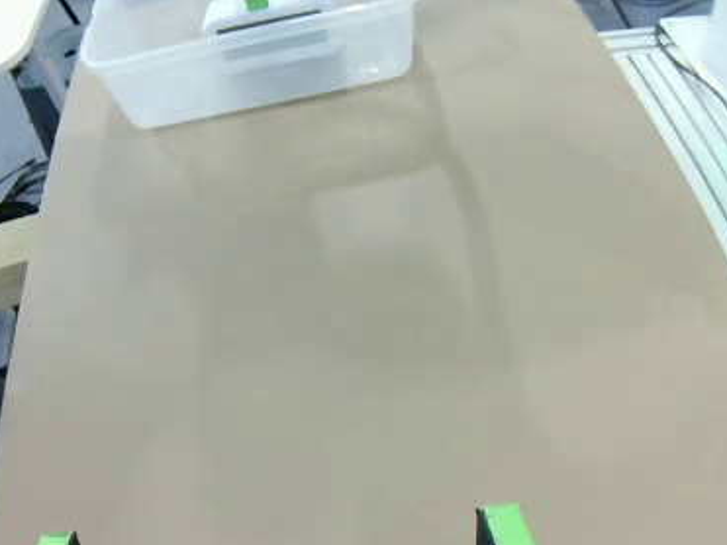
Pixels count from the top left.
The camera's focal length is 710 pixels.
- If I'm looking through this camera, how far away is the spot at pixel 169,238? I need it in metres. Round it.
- 0.61 m
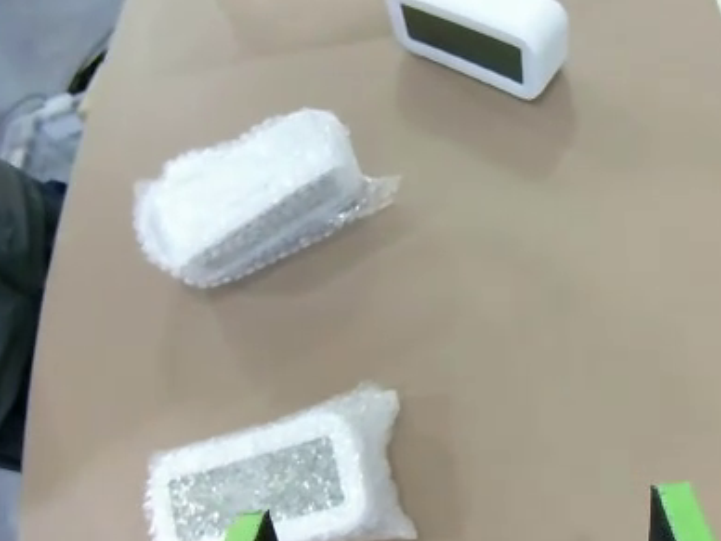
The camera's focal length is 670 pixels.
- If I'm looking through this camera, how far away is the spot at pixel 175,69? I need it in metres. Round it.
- 0.62 m
